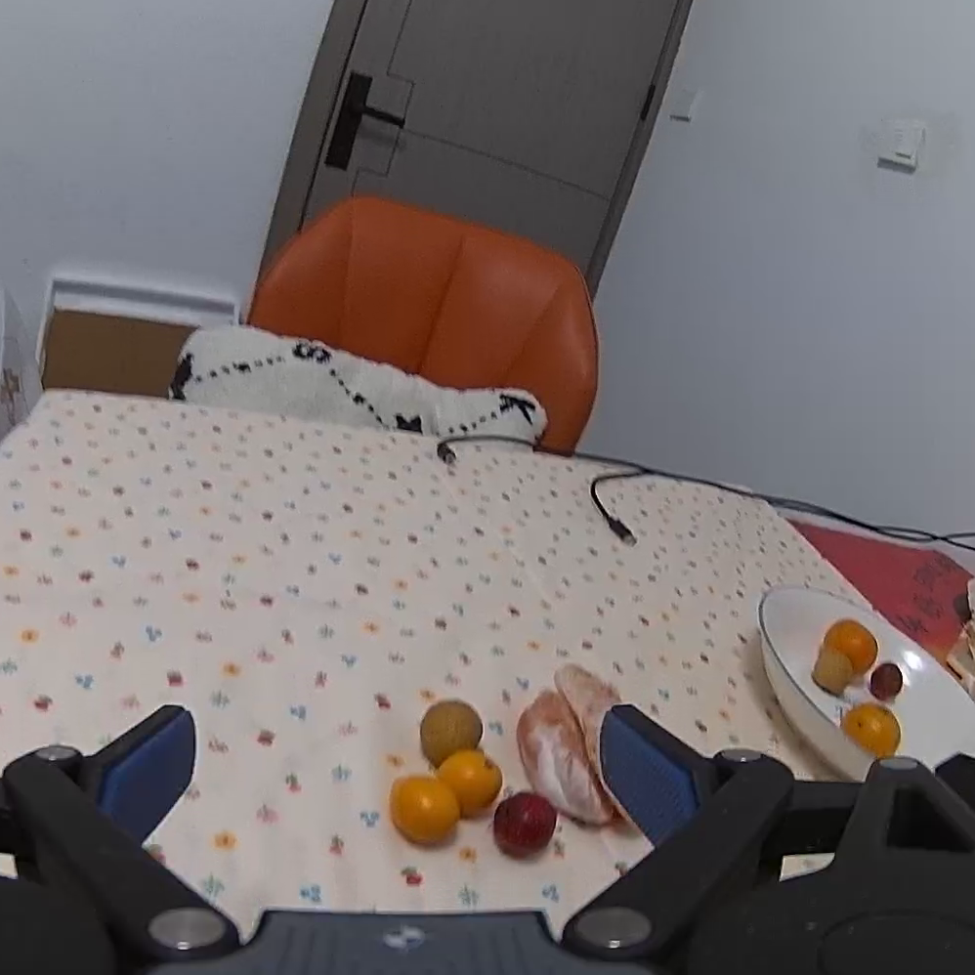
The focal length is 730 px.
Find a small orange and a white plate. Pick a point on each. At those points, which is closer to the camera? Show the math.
Small orange: at (470, 775), depth: about 26.3 cm
White plate: at (937, 717), depth: about 40.1 cm
Depths: 26.3 < 40.1
Closer: small orange
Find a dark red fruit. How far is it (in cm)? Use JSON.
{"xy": [525, 823], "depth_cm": 25.0}
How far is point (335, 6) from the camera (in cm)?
130.4
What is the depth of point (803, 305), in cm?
120.3
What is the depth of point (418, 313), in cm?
99.2
